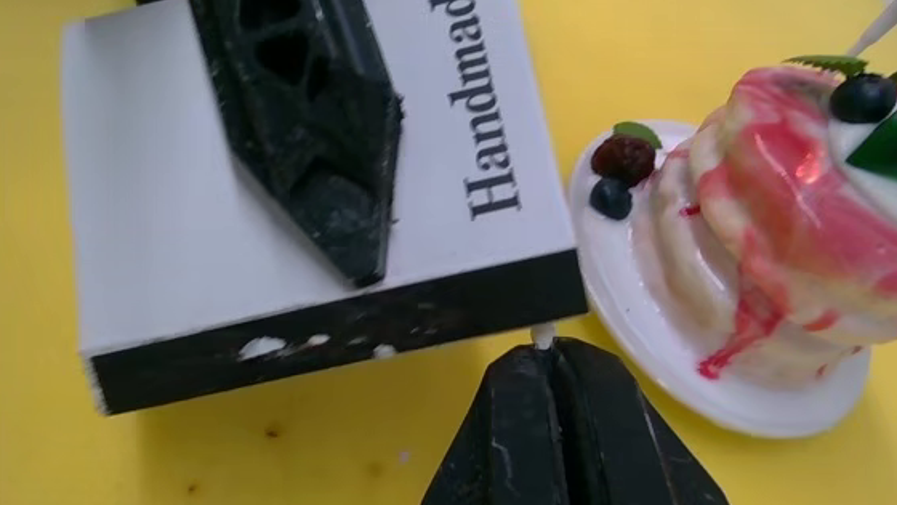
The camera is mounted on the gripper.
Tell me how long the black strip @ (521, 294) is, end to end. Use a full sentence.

Measured end to end, the black strip @ (521, 294) is approximately 3.1 in.

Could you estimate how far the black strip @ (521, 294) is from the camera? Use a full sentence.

The black strip @ (521, 294) appears at a camera distance of 4.0 in.

